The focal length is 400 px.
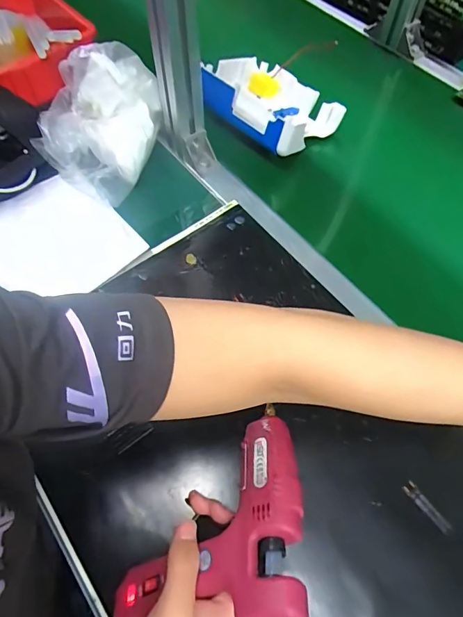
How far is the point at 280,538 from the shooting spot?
277 millimetres

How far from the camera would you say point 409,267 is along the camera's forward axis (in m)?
1.034

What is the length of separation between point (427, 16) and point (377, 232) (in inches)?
17.73

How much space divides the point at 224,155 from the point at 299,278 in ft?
0.870

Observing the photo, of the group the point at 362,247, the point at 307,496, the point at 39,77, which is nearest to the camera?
the point at 307,496

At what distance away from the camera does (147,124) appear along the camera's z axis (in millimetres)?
522

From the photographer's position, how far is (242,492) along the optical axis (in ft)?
1.002

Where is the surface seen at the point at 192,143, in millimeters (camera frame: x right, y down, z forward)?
(-53, -225, 545)

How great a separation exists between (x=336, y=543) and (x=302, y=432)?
98 mm

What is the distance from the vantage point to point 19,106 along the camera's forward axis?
579mm

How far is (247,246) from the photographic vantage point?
49.2 cm

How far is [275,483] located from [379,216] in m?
0.826

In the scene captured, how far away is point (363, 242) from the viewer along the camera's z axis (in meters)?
1.025

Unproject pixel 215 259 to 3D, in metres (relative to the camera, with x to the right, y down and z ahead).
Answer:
(-0.019, -0.060, 0.490)

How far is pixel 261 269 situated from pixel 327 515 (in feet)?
0.883

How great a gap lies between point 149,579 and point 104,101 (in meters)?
0.576

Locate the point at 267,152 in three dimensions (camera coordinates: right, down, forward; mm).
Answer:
(52, -225, 577)

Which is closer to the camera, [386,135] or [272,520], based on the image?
[272,520]

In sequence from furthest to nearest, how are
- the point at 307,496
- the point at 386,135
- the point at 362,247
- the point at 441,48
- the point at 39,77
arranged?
the point at 362,247
the point at 386,135
the point at 441,48
the point at 39,77
the point at 307,496

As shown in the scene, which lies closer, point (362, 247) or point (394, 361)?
point (394, 361)

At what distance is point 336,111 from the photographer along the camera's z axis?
1.882 feet

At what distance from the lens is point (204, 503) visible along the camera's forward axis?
325 mm

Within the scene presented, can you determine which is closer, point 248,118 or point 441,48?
point 248,118
